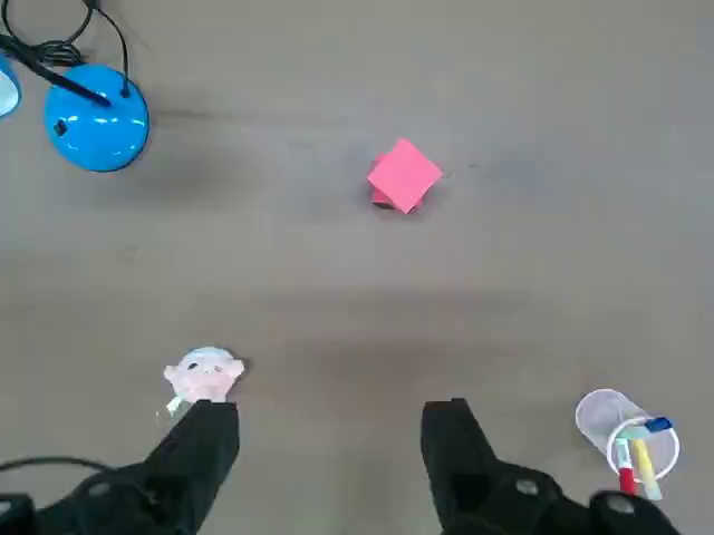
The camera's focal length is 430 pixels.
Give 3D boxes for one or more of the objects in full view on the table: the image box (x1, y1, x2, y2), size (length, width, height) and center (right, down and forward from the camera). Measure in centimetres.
1. pink plush toy: [164, 347, 245, 415]; [10.7, 7.4, 6.0]; [-21.4, 15.0, 61.3] cm

